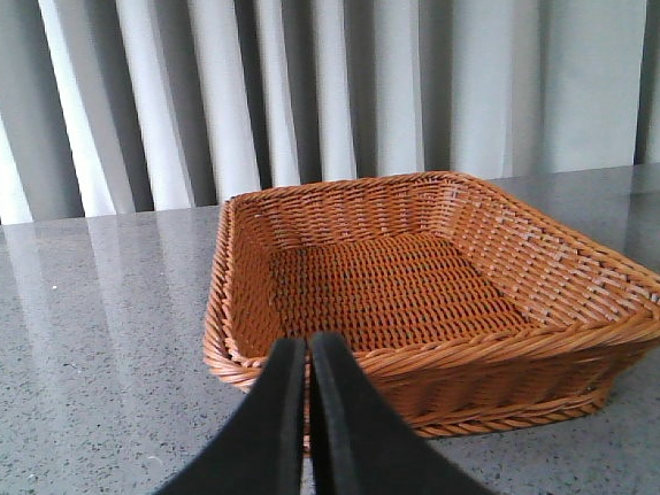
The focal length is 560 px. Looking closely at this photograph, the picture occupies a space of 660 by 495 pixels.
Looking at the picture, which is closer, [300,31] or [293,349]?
[293,349]

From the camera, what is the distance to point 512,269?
422mm

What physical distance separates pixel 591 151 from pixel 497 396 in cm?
61.3

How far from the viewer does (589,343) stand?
0.255 m

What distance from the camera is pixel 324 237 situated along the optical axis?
55.1cm

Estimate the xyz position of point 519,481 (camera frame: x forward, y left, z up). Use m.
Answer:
(0.268, -0.087, -0.108)

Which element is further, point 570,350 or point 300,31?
point 300,31

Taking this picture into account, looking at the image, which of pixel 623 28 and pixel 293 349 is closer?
pixel 293 349

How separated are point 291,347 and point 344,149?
0.657 metres

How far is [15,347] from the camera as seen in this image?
1.382 ft

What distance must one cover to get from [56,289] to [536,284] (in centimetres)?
41.4

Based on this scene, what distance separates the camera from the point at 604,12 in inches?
27.35

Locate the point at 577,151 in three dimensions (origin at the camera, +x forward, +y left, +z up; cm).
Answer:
(79.5, -34.4, 13.5)

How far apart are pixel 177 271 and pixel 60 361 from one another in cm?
16.1

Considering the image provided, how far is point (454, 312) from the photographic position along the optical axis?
15.77 inches

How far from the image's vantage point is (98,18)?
0.681 metres

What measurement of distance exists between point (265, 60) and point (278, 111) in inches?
2.57

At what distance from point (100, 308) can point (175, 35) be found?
389mm

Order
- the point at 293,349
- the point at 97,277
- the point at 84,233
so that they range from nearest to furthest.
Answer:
the point at 293,349, the point at 97,277, the point at 84,233

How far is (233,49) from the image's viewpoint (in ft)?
2.272

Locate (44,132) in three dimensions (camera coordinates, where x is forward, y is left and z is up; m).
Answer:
(0.728, 0.372, 0.150)

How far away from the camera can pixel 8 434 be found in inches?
12.78

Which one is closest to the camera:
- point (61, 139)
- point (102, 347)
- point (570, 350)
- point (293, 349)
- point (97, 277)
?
point (293, 349)
